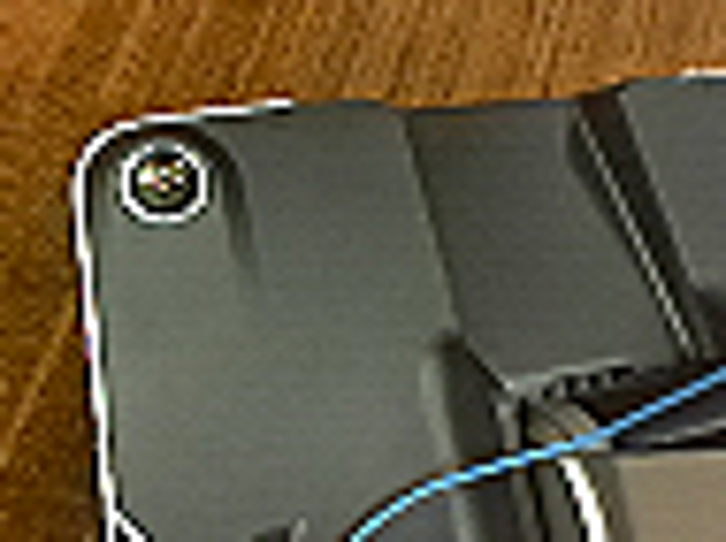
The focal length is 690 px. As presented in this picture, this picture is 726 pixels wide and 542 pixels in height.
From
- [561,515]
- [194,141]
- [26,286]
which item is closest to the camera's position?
[561,515]

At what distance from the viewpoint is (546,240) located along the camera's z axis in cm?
52.6

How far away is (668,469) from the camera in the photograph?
32.2cm

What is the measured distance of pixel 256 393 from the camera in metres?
0.417

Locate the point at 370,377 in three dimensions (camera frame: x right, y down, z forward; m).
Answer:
(0.005, 0.065, 0.424)

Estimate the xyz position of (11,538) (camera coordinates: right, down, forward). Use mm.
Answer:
(-320, 245, 659)

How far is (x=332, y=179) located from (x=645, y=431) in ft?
0.821

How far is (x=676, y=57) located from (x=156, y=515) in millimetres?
892

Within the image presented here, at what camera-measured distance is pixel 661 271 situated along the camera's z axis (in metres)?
0.525

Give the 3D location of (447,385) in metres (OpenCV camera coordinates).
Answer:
(0.053, 0.071, 0.429)

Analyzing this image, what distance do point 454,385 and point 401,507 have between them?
7.9 cm

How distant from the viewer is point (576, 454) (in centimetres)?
35.8

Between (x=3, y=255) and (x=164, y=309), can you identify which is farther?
(x=3, y=255)

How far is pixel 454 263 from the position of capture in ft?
1.673

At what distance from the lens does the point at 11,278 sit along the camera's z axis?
700 mm

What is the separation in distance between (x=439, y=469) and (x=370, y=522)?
0.168ft

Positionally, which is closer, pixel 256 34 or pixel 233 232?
pixel 233 232

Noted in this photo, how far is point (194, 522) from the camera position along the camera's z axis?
0.405 meters

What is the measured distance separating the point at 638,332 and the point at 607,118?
0.183 meters

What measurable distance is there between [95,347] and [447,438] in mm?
216

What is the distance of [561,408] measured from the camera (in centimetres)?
40.2

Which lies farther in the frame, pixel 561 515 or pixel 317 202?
pixel 317 202

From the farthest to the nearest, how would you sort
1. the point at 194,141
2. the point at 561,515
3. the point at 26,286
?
the point at 26,286, the point at 194,141, the point at 561,515
